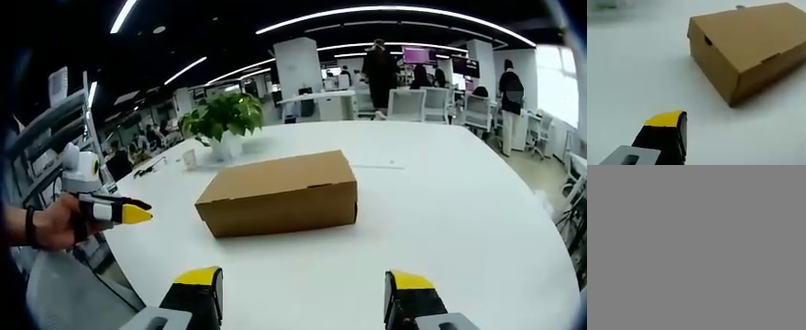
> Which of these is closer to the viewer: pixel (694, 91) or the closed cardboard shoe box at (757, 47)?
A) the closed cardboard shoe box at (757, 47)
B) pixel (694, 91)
A
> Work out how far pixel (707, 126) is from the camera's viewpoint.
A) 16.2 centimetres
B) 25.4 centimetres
B
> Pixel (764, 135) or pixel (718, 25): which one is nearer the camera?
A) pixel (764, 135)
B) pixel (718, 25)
A
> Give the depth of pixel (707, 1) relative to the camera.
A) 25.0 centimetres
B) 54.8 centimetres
B
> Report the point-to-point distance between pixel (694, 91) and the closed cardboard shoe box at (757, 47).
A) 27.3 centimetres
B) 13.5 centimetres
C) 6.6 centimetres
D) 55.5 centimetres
B
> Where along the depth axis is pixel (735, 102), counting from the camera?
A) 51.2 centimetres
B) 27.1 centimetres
B
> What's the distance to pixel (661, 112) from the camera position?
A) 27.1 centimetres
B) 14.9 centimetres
A
